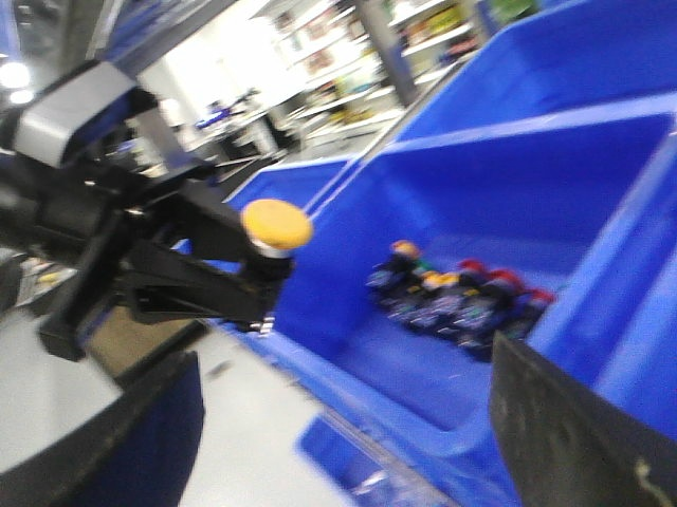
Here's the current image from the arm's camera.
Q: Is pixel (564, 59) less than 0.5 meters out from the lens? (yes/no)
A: no
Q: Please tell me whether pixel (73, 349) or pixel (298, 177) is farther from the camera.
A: pixel (298, 177)
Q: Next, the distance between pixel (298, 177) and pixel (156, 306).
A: 0.731 meters
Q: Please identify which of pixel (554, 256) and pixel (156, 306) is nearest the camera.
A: pixel (156, 306)
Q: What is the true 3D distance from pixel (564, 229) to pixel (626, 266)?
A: 0.264 meters
